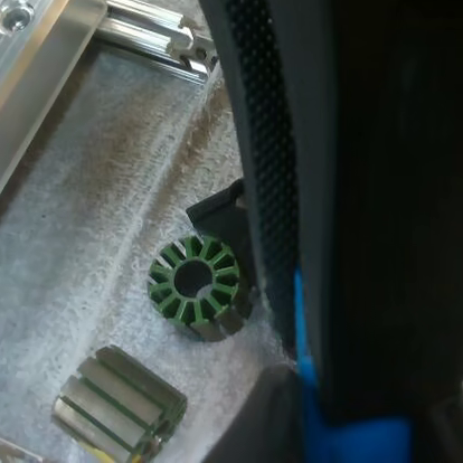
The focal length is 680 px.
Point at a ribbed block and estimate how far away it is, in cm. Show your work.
Position in the image: (122, 402)
Edge pixels: (71, 375), (165, 443)
Size in the image = √((165 - 71)² + (443 - 375)²) = 116 px
Physical size ≈ 5.2 cm
Depth = focal length × physical size / size in the image = 680 × 5.2 / 116 = 30.5 cm
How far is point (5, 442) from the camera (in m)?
0.301
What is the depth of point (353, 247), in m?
0.067
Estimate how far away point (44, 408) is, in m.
0.315
